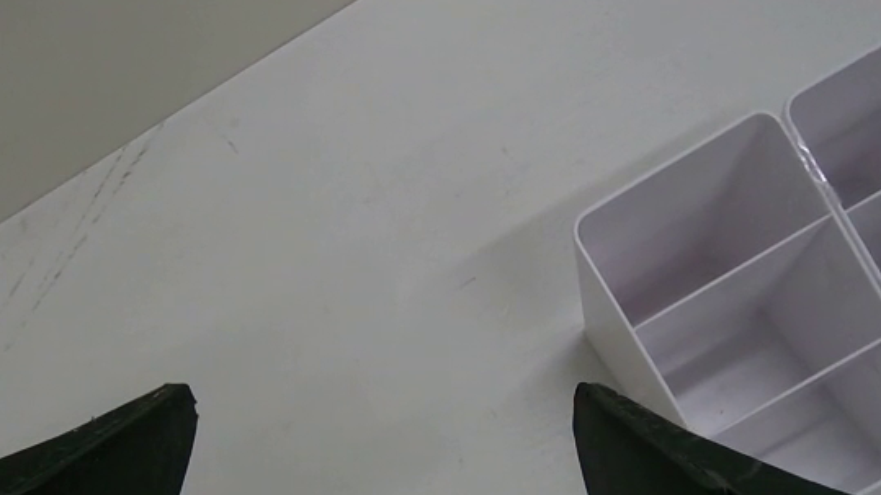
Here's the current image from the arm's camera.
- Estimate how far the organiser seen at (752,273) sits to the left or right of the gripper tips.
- It comes to 16 cm right.
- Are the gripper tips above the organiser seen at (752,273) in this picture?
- No.
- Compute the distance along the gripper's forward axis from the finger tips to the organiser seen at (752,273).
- 11 cm along the approach axis.
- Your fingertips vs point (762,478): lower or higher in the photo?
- In the photo, the fingertips appear higher than point (762,478).
